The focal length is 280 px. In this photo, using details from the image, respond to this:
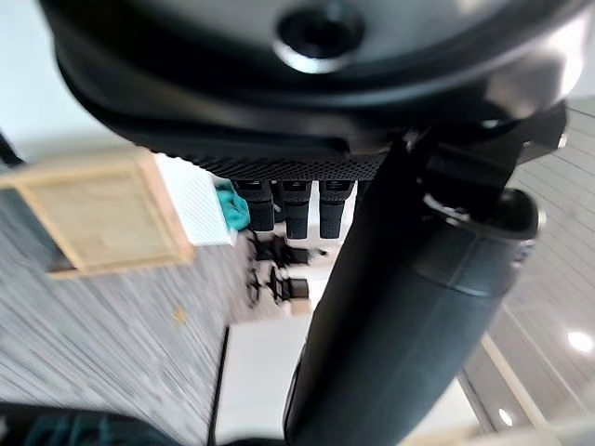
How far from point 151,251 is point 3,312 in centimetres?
39.1

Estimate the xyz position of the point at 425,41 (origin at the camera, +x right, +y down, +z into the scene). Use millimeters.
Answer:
(17, -29, 43)

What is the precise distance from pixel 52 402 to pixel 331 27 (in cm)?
124.1

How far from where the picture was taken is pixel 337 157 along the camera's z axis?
69 millimetres

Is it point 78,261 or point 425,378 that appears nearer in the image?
point 425,378

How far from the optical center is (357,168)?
87 millimetres

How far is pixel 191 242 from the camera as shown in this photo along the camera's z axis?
103.2 centimetres

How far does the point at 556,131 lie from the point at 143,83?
79 millimetres

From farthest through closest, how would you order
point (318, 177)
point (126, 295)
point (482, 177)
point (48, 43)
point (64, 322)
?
point (126, 295) → point (64, 322) → point (48, 43) → point (318, 177) → point (482, 177)

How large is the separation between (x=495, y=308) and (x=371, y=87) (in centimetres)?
5.5

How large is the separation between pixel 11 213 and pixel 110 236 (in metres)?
0.253

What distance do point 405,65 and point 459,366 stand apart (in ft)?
0.230

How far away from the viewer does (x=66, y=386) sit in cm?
89.3

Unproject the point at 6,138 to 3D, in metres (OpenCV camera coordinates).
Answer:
(-0.908, -0.283, 0.822)

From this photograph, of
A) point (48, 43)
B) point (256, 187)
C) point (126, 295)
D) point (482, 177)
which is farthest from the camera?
point (126, 295)

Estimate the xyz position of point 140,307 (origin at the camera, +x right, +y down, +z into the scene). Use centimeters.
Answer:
(-80.3, 34.6, 133.2)

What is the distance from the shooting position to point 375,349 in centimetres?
7.0

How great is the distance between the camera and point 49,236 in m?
0.920

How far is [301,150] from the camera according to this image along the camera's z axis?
0.063 m

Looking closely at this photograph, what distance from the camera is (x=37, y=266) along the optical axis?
2.844 ft

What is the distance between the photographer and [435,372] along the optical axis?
2.75 inches

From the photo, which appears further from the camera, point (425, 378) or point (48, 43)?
point (48, 43)

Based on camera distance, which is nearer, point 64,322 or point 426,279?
point 426,279
